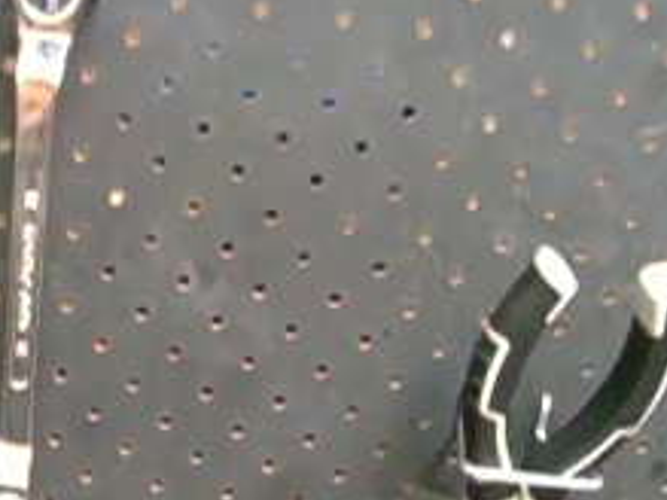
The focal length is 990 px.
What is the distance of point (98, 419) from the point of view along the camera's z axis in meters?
0.35

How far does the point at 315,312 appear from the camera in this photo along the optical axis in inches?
13.66

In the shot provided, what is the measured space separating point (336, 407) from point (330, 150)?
0.09 m

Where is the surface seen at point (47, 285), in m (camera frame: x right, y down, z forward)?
(-0.099, 0.012, 0.332)

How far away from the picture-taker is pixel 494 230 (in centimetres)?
34.8

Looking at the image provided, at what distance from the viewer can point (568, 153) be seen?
0.34 metres

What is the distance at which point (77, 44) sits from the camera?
0.32 meters

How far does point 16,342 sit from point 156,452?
0.216 feet

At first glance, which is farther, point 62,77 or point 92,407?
point 92,407

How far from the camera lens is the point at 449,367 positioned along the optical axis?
1.174 ft

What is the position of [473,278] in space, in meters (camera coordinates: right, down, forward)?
(0.045, 0.010, 0.350)

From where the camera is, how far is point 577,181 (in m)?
0.35

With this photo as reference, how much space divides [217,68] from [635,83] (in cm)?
13.1

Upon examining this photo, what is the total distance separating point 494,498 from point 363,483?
0.05 metres

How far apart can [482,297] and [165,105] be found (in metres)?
0.12

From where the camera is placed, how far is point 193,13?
1.045 feet

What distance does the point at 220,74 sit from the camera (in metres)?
0.32

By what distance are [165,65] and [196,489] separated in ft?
0.50

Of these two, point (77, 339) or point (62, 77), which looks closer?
point (62, 77)

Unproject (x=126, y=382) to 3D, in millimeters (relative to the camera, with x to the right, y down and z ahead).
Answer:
(-73, 47, 344)
